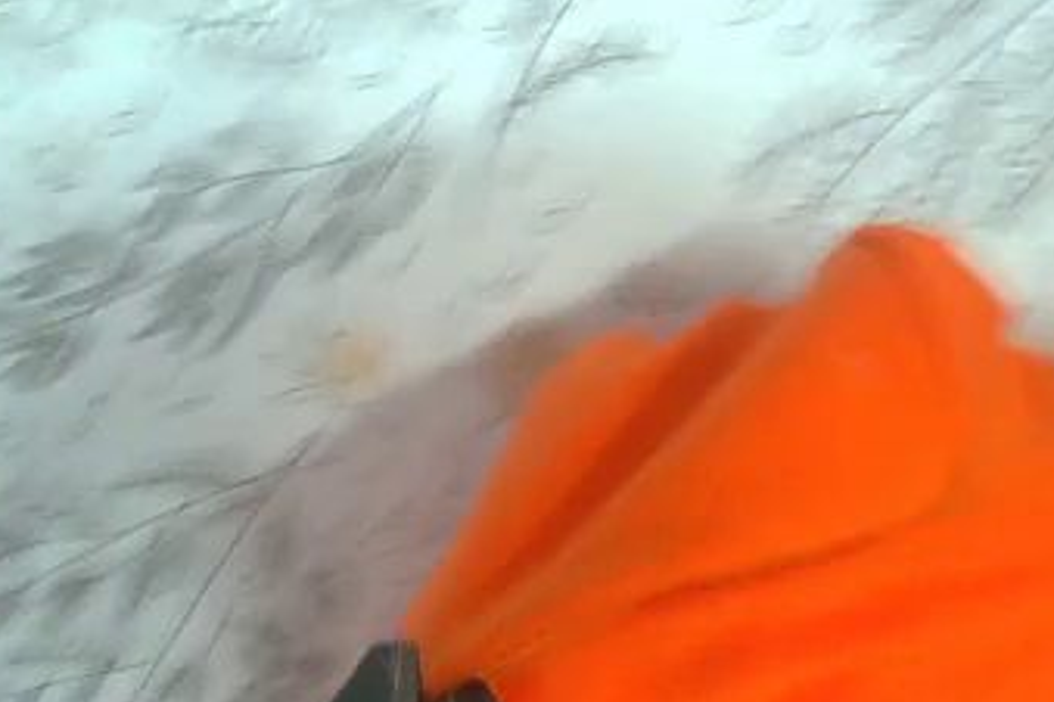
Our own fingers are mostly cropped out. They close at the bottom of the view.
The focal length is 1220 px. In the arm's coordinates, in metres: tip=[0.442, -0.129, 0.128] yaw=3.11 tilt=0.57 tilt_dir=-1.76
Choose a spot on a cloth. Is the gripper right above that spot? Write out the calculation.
Cloth: pixel (853, 610)
Going straight down, the gripper lands at: (375, 445)
Error right in the image: about 0.097 m
Error up in the image: about -0.030 m
Image right, in the arm's axes = (cos(yaw), sin(yaw)) = (cos(3.11), sin(3.11)) = (-1.000, 0.032)
Image up, in the arm's axes = (-sin(yaw), cos(yaw)) = (-0.032, -1.000)
Move = error right * image right + error up * image up = 0.097 * (-1.000, 0.032) + (-0.030) * (-0.032, -1.000) = (-0.096, 0.033) m
Goal = tip + move = (0.442, -0.129) + (-0.096, 0.033) = (0.346, -0.096) m
Length of the move = sqrt((-0.096)^2 + 0.033^2) = 0.102 m
Lined up (within 0.02 m)? 0.102 >= 0.02, so no
